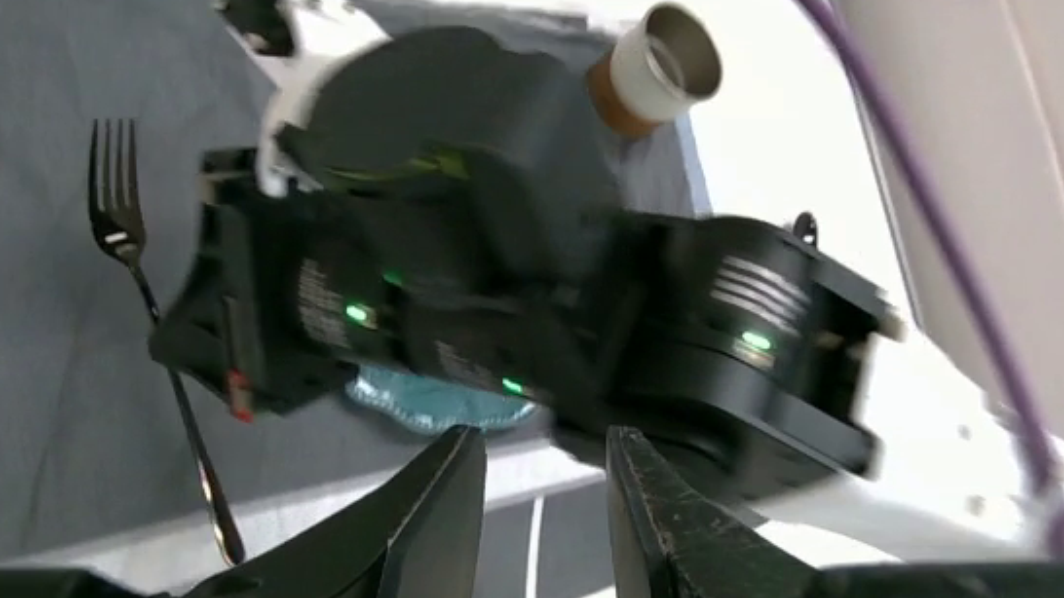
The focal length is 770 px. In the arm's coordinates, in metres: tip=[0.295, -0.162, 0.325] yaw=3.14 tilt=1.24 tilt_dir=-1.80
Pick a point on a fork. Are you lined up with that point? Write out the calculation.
Fork: at (117, 219)
Spot straight below the gripper: (239, 527)
Error right in the image ~ -0.078 m
Error up in the image ~ 0.153 m
Image right, in the arm's axes = (cos(yaw), sin(yaw)) = (cos(3.14), sin(3.14)) = (-1.000, 0.002)
Image up, in the arm's axes = (-sin(yaw), cos(yaw)) = (-0.002, -1.000)
Move = error right * image right + error up * image up = -0.078 * (-1.000, 0.002) + 0.153 * (-0.002, -1.000) = (0.078, -0.153) m
Target = tip + move = (0.295, -0.162) + (0.078, -0.153) = (0.373, -0.315) m
Length of the move = sqrt(0.078**2 + (-0.153)**2) = 0.172 m
Lined up (within 0.02 m)? 0.172 >= 0.02, so no
